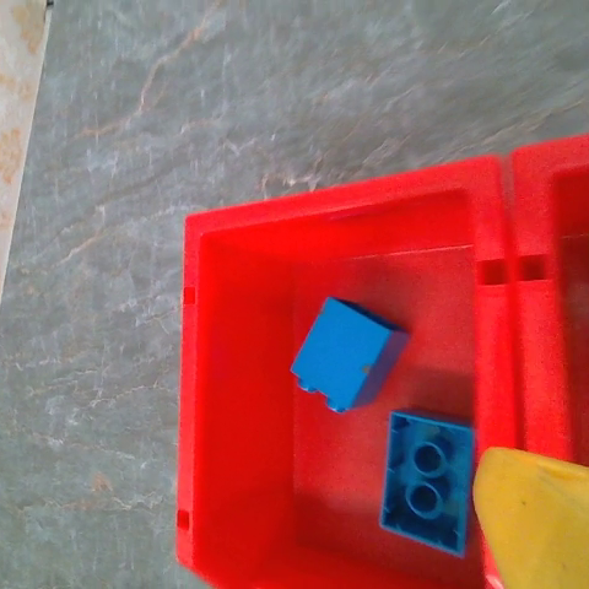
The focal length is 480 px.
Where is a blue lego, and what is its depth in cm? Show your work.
Location: (430, 448)
Endpoints: (422, 543), (434, 414)
Apparent size = sqrt((434 - 422)^2 + (543 - 414)^2) = 130 px
True size ≈ 4.9 cm
Distance = focal length * true size / apparent size = 480 * 4.9 / 130 = 18.1 cm
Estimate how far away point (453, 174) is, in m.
0.14
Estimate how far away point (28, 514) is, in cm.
37.6
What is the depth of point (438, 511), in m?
0.18
